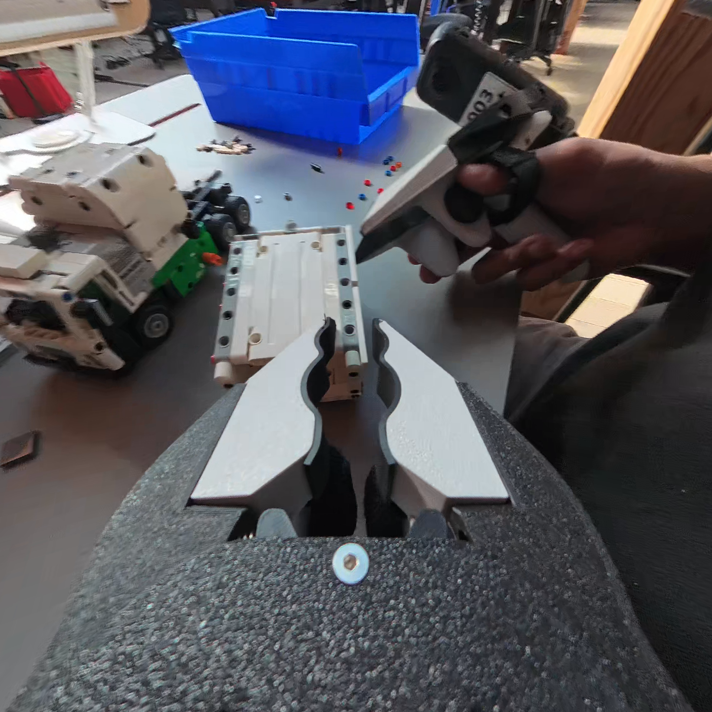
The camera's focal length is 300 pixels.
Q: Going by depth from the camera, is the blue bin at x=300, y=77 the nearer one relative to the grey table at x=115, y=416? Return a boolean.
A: false
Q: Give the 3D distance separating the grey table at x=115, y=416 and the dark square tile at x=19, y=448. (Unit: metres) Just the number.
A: 0.049
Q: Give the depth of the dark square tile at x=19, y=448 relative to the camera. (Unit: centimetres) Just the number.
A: 17.4
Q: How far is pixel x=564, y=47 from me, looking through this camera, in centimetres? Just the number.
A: 340.7
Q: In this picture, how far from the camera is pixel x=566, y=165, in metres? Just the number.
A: 0.175
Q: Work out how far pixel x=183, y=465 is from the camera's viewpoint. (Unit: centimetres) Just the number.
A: 7.0
